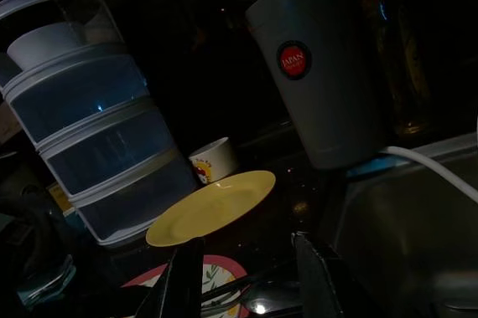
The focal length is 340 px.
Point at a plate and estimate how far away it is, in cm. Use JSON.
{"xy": [220, 202], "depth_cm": 55.7}
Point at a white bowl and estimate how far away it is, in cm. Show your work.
Location: (40, 45)
Edges: (11, 58), (82, 26)
Apparent span = √((82 - 11)² + (58 - 26)²) = 78 px
Actual span ≈ 12.3 cm
Depth = focal length · actual span / apparent span = 340 · 12.3 / 78 = 53.6 cm
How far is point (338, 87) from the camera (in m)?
0.42
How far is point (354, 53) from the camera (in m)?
0.41
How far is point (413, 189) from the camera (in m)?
0.42
